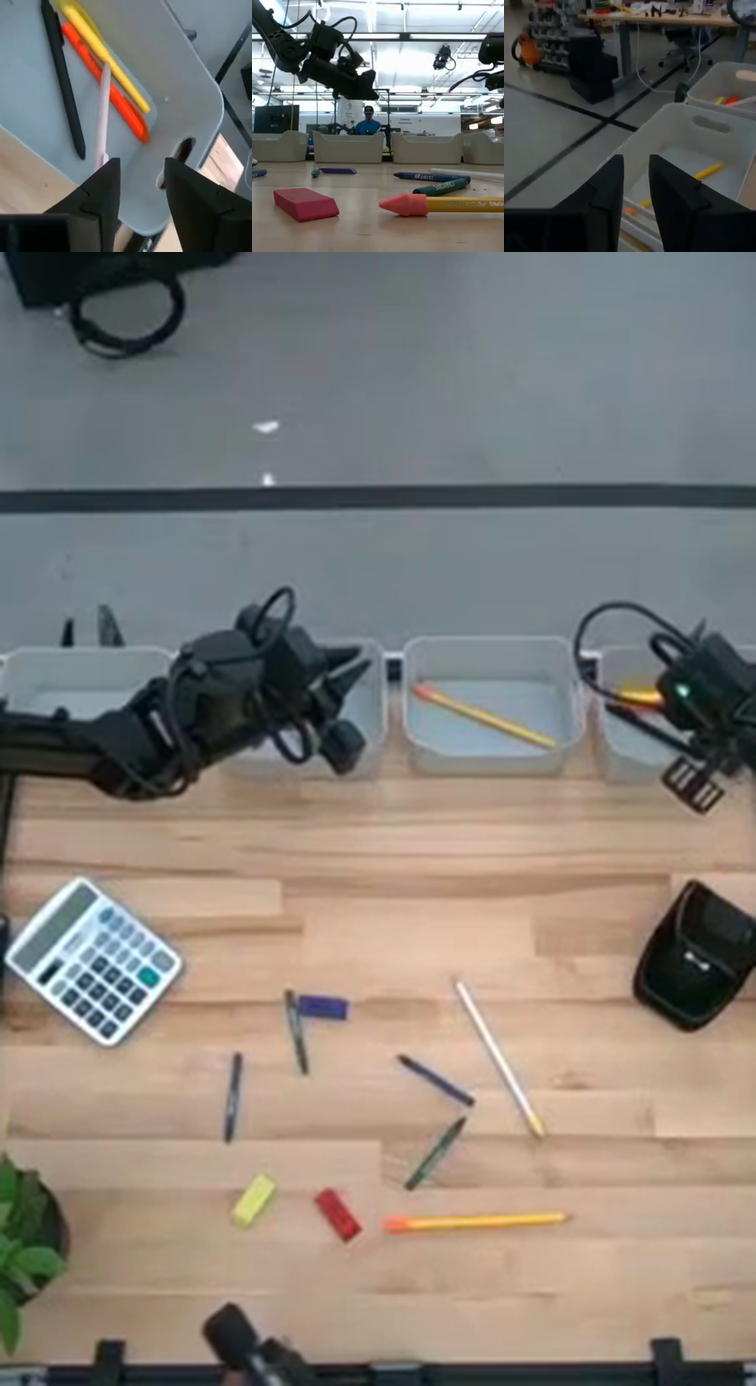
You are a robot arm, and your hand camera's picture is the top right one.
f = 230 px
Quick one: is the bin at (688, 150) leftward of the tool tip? No.
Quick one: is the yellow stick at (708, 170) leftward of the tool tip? No.
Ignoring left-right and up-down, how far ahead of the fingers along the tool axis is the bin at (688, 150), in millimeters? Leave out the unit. 243
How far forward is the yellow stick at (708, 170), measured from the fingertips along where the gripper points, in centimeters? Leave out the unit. 19.1
